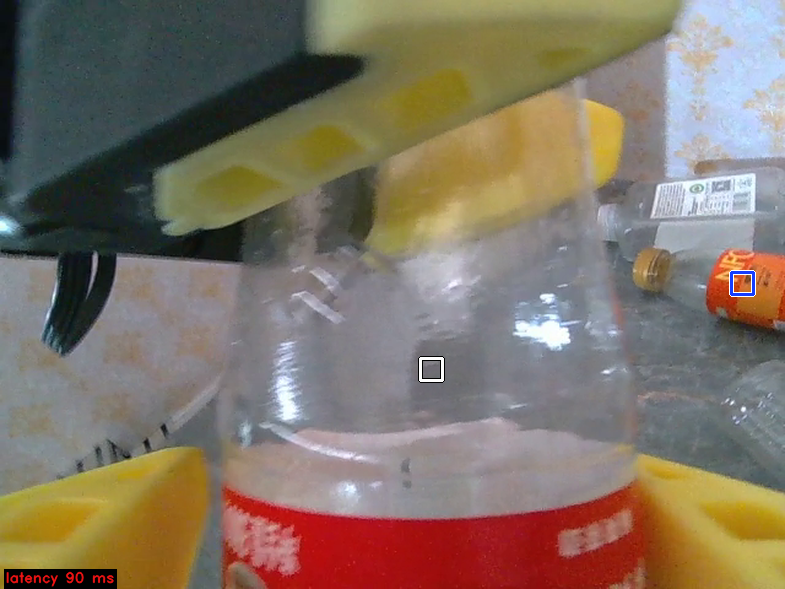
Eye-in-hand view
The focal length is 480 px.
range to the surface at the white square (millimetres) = 67
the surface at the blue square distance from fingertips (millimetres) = 394
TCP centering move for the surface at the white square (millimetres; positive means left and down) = -4, -33
